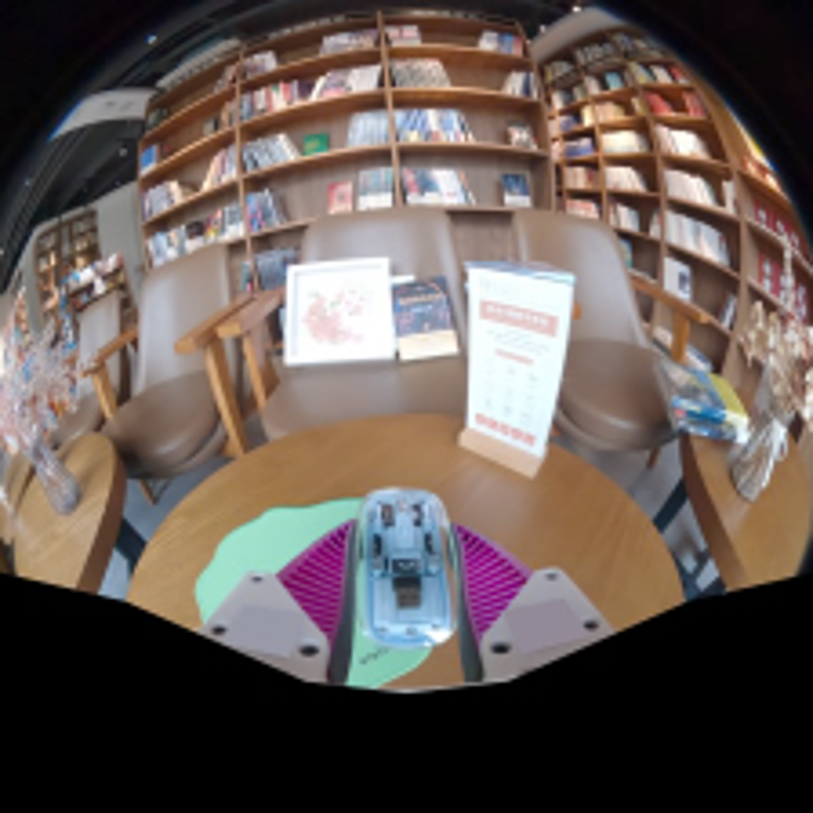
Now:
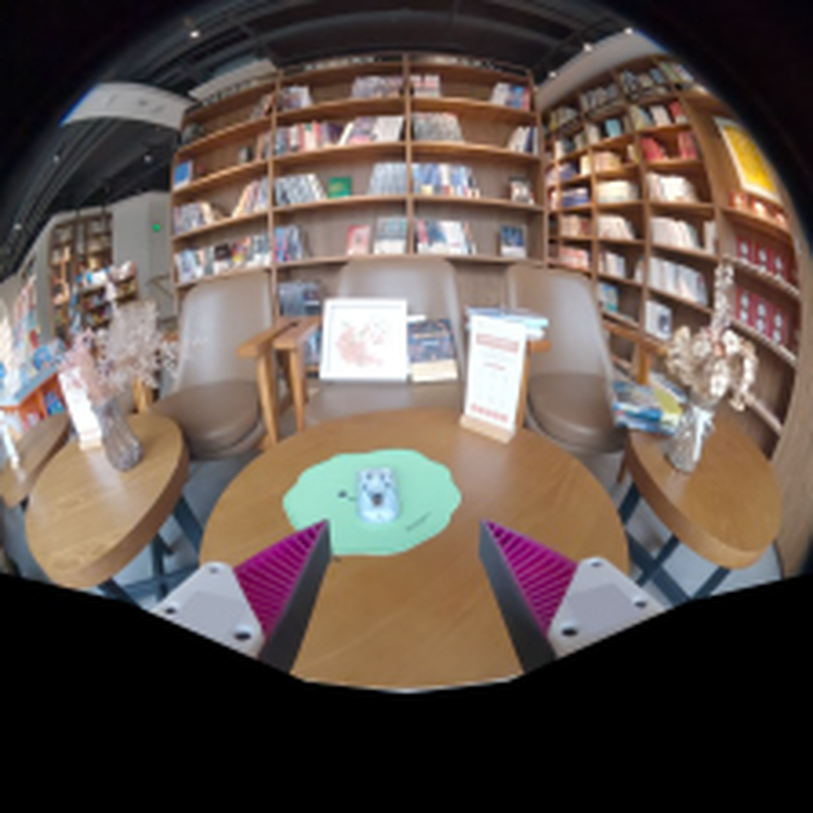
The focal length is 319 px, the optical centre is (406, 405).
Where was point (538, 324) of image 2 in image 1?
[565, 281]
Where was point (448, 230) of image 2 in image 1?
[441, 179]
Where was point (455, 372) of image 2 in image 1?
[455, 345]
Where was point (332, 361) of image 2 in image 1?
[299, 341]
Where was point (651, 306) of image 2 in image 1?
[669, 263]
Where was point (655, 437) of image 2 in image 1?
[716, 445]
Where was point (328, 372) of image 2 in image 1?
[295, 355]
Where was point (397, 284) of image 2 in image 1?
[377, 240]
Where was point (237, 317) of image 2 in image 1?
[194, 300]
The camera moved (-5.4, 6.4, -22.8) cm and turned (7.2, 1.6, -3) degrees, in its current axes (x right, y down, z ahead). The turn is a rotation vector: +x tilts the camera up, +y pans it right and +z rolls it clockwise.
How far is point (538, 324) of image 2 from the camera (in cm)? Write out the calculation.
Match in image 1: (565, 281)
Lens distortion: too large to triangulate
Depth by eye ≈ 83.0 cm
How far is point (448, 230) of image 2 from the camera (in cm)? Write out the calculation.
Match in image 1: (441, 179)
Lens distortion: too large to triangulate
Depth by eye ≈ 174.6 cm
